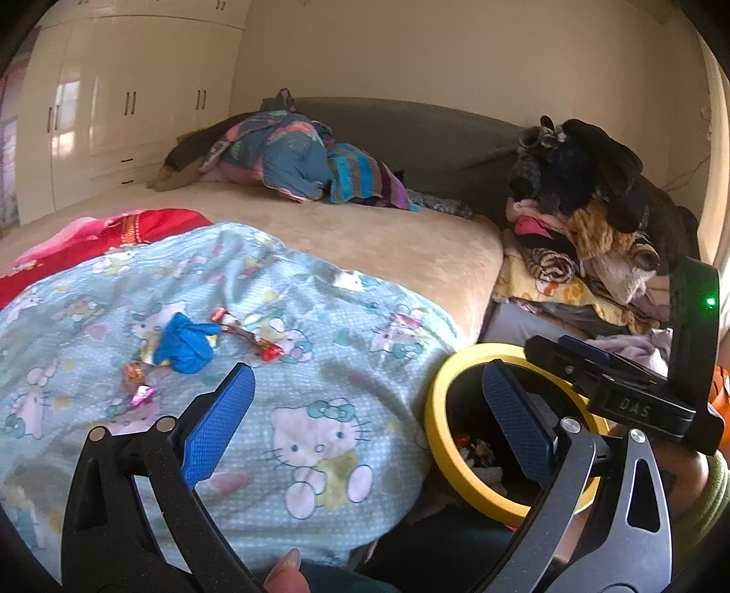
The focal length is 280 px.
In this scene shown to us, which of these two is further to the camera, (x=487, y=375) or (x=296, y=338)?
(x=296, y=338)

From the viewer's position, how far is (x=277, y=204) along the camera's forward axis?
3.343 feet

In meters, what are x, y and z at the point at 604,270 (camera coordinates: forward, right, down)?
(0.733, 0.859, -0.072)

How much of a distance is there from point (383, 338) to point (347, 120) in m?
1.776

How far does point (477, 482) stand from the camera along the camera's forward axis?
187 mm

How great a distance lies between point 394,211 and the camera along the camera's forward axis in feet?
3.793

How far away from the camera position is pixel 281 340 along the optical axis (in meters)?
0.349

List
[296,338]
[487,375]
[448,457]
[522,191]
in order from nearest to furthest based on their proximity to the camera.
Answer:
[487,375], [448,457], [296,338], [522,191]

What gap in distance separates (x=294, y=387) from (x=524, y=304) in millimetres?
974

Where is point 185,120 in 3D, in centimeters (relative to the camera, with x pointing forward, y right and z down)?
(197.5, -178.5, -168.2)

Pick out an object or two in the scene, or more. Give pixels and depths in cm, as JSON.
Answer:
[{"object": "red candy wrapper", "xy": [248, 334], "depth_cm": 32.9}, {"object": "crumpled blue wrapper", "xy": [184, 342], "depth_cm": 25.7}, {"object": "Hello Kitty blanket", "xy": [319, 365], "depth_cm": 32.5}, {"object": "beige bed", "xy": [388, 237], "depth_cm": 82.7}]

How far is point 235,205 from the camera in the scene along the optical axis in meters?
0.963

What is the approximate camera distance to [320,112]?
1.734 m

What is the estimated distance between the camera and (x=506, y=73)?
1222 millimetres

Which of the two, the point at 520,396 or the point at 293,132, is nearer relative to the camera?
the point at 520,396

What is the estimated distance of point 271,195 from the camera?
115.6 cm

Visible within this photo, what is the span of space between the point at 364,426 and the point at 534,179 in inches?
41.06

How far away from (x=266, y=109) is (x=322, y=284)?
216.6 centimetres
